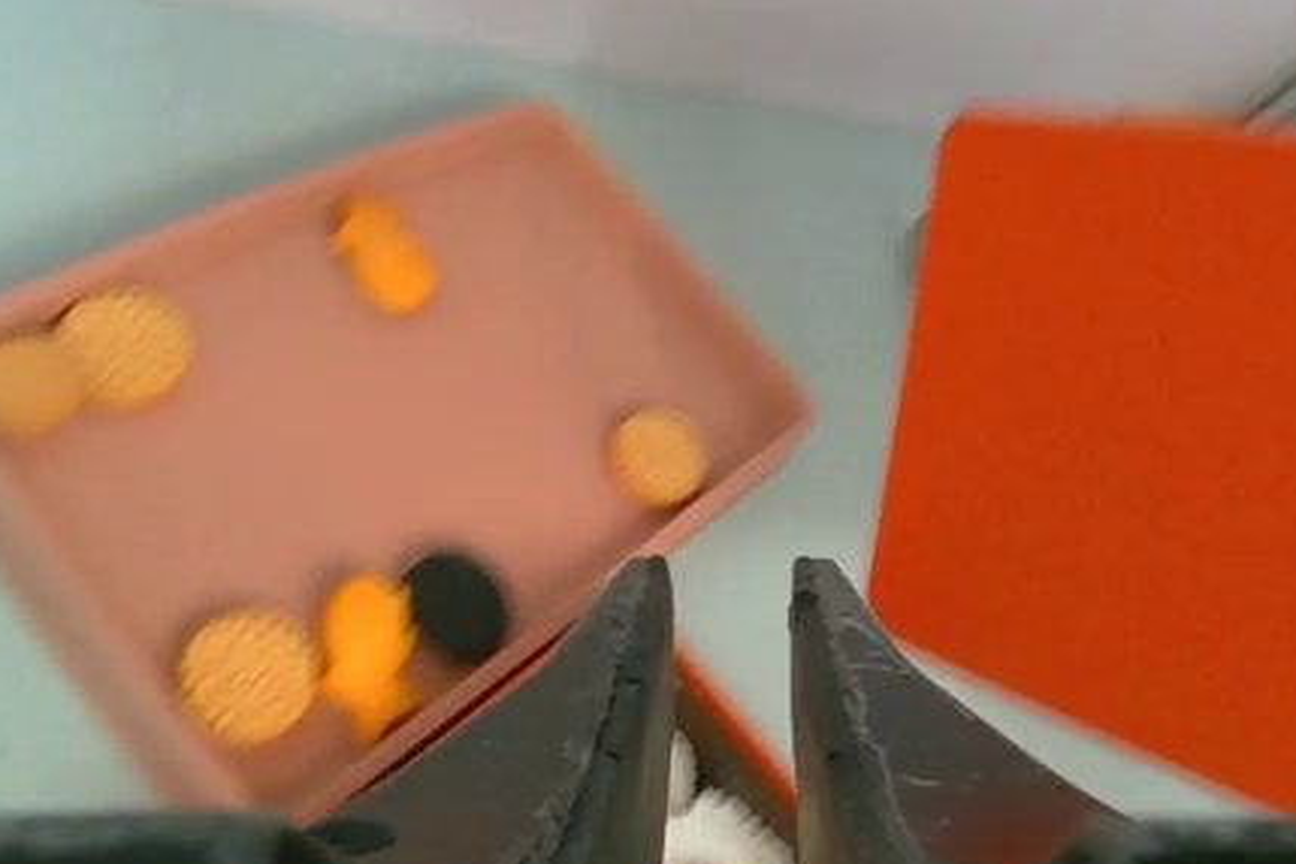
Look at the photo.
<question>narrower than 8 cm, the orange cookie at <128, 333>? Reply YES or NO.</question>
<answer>YES.</answer>
